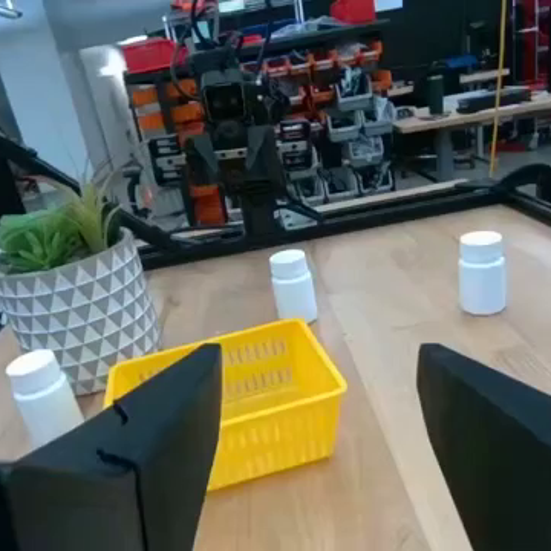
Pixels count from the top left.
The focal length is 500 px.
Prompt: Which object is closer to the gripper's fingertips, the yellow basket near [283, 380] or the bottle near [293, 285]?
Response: the yellow basket

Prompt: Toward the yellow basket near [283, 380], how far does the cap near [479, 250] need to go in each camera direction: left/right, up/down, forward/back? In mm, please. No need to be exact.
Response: left 173 mm, then down 105 mm, then back 43 mm

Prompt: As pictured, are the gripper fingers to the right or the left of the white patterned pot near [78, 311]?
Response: right

